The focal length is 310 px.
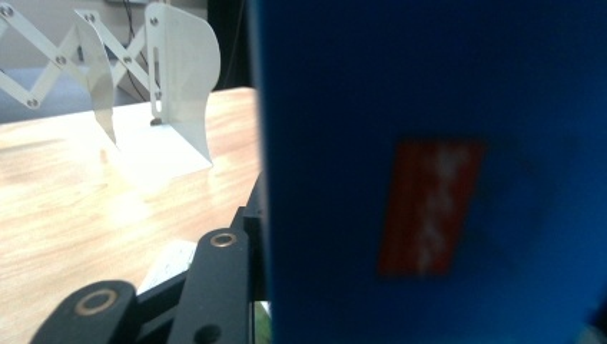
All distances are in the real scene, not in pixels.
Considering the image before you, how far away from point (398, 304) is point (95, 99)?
44.2cm

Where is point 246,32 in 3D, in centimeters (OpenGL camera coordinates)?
(-26.9, 67.0, -148.8)

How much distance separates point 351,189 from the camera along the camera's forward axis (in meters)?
0.05

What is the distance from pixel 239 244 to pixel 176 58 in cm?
39.1

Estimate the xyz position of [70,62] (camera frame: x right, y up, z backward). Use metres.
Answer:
(-0.273, 0.128, -0.362)

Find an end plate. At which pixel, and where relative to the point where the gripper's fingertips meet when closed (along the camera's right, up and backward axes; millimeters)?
[178,79], offset (-179, 130, -304)

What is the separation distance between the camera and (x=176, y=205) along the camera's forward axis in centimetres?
33.8

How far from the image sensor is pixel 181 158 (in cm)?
41.2

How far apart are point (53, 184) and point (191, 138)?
0.17 metres

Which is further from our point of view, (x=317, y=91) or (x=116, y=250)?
(x=116, y=250)

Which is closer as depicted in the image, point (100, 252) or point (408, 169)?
point (408, 169)

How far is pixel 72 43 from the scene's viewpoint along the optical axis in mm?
354

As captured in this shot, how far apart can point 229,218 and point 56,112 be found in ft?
5.77

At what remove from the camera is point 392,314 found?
0.209 ft

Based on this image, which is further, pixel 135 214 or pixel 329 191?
pixel 135 214

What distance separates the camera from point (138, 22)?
1.42 meters

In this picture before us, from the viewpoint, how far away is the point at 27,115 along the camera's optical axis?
153.9 centimetres

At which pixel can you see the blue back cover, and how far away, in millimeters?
[430,178], 50 millimeters

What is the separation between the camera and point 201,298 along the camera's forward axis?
0.06m
